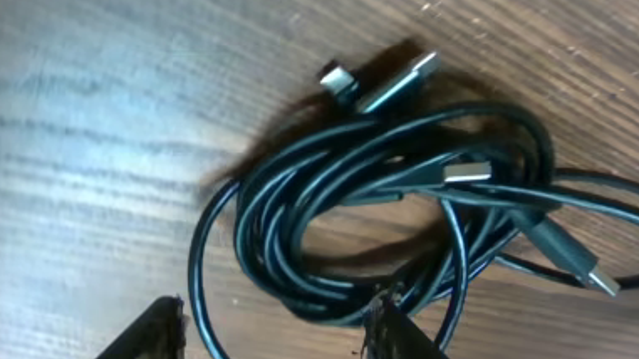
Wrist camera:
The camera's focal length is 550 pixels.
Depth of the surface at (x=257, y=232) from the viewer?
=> Approximately 19.0 cm.
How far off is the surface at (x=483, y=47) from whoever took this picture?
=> Roughly 17.1 cm from the viewpoint.
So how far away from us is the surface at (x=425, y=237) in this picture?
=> Maybe 22.6 cm.
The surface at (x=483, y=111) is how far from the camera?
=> It's roughly 17.7 cm from the lens.
